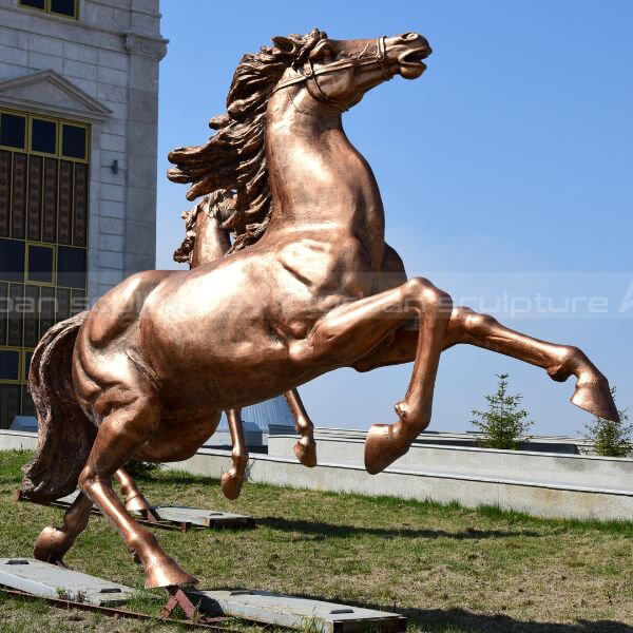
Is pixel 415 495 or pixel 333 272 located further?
pixel 415 495

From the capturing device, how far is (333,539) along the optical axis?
8562 millimetres

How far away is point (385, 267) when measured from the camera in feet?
16.2

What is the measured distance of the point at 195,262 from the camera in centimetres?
838

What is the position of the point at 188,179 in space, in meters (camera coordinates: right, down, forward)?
(-0.73, -0.78, 5.92)

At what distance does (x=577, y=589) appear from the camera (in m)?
6.58

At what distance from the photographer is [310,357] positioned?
4.61m

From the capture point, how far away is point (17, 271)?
2136 centimetres

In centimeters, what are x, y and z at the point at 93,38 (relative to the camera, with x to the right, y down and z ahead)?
(-491, -612, 2277)

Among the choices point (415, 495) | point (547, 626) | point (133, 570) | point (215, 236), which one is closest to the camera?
point (547, 626)

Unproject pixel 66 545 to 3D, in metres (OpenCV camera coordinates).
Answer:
(-1.44, 1.32, 5.96)

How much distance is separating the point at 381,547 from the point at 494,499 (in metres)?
2.20

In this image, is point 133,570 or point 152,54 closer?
point 133,570

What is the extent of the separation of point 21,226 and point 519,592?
17.2 meters

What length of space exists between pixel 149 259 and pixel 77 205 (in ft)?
6.74

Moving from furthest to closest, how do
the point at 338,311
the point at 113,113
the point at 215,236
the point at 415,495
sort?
1. the point at 113,113
2. the point at 415,495
3. the point at 215,236
4. the point at 338,311

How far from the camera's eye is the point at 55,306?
71.9ft

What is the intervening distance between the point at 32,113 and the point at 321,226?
18.5 m

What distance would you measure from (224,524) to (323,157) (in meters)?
4.71

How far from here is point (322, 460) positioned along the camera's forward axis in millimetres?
13883

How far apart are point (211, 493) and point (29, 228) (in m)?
12.3

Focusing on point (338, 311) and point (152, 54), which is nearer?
point (338, 311)

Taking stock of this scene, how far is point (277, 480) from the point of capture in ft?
39.0
